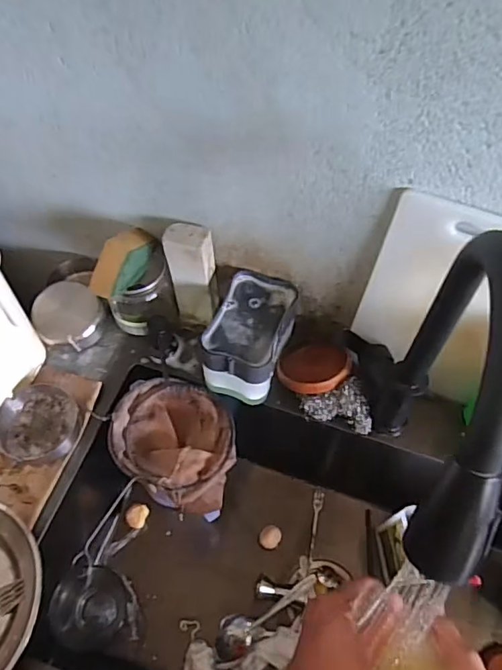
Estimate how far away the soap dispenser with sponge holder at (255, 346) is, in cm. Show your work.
Opposite edges: (268, 275), (222, 394)
Actual size ~ 16.5 cm
Size in the image = sqrt((268 - 222)**2 + (394 - 275)**2) = 128 px
Focal length ~ 510 px
Distance from the camera = focal length * actual size / size in the image = 510 * 16.5 / 128 = 65.7 cm
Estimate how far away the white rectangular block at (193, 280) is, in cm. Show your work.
Opposite edges: (184, 223), (201, 325)
Actual size ~ 13.9 cm
Size in the image = sqrt((201 - 184)**2 + (325 - 223)**2) = 103 px
Distance from the camera = focal length * actual size / size in the image = 510 * 13.9 / 103 = 68.8 cm
